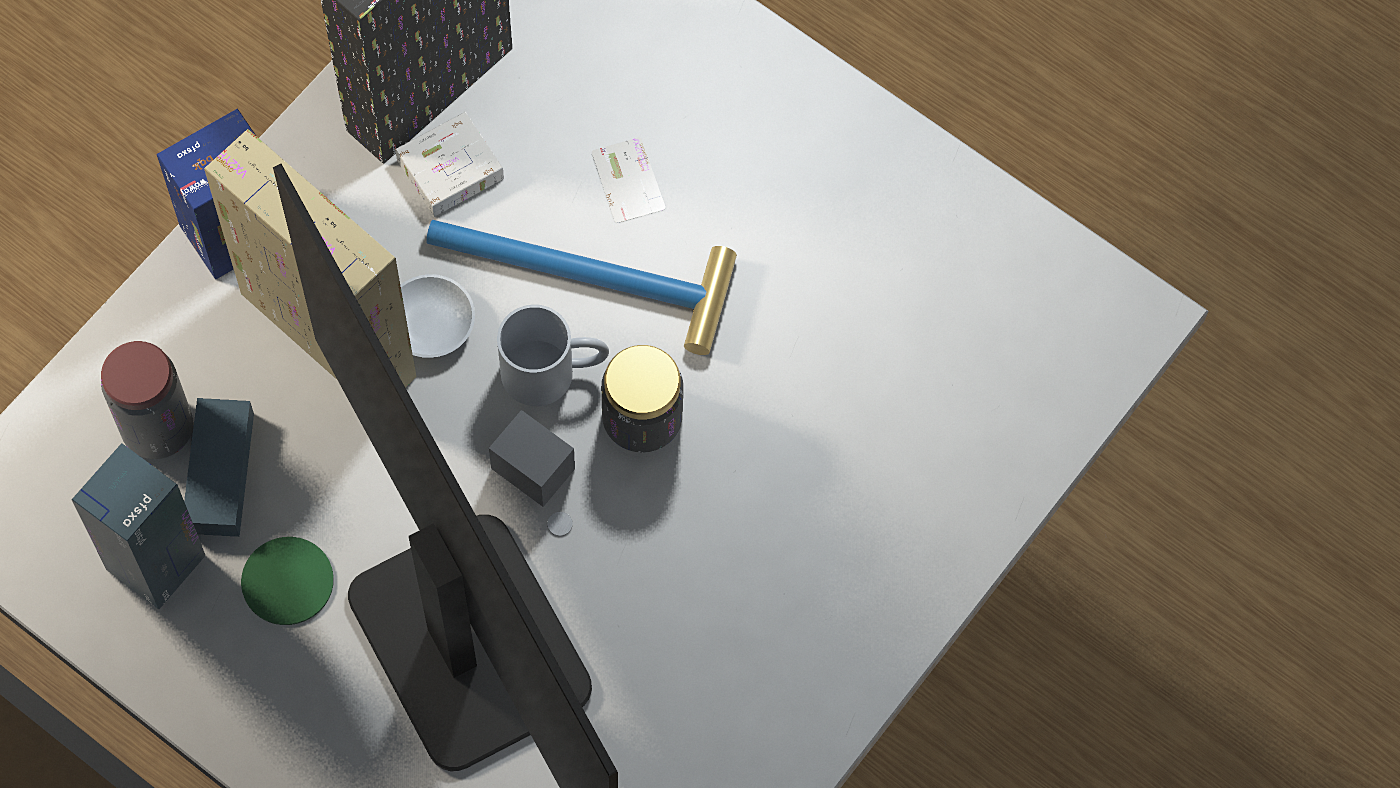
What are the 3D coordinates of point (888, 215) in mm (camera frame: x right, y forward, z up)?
(192, 3132, 182)

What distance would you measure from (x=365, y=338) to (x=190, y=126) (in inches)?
65.48

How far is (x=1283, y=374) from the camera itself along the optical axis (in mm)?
4017

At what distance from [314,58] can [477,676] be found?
1465mm

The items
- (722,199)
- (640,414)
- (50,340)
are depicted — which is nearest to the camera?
(640,414)

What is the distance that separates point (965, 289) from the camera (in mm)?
3102

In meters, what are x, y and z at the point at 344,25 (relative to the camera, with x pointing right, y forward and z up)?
(-0.336, 2.906, 0.349)

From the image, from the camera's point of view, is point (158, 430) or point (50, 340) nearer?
point (158, 430)

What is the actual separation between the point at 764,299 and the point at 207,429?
0.569m

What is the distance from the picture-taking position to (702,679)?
9.656 ft

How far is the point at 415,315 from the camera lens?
3.076m

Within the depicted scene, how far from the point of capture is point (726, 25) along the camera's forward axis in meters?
3.211

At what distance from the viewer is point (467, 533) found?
251.4 centimetres

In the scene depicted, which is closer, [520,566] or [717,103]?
[520,566]

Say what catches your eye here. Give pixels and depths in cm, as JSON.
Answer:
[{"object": "card", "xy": [628, 180], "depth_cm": 314.0}, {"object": "coin", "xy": [559, 523], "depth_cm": 299.8}]

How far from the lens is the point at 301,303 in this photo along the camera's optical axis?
2.927 metres

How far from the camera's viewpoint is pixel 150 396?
289.0cm

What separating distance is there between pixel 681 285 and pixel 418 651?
0.454 m
